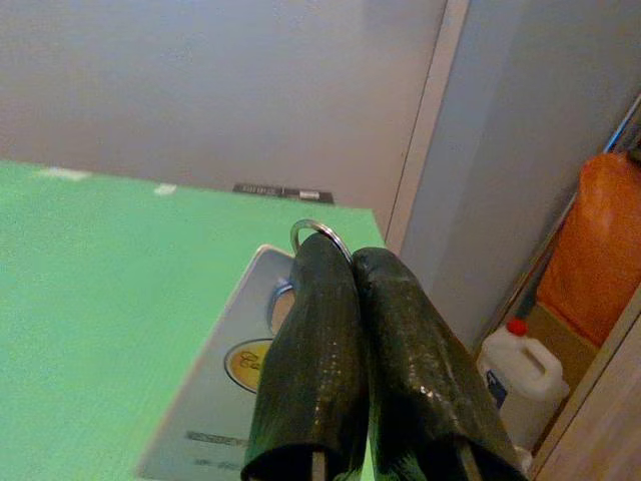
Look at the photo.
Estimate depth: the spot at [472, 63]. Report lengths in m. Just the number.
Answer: 0.676
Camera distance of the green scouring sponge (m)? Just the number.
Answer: not in this picture
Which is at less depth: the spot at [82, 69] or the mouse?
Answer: not in frame
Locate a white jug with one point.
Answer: [519, 373]
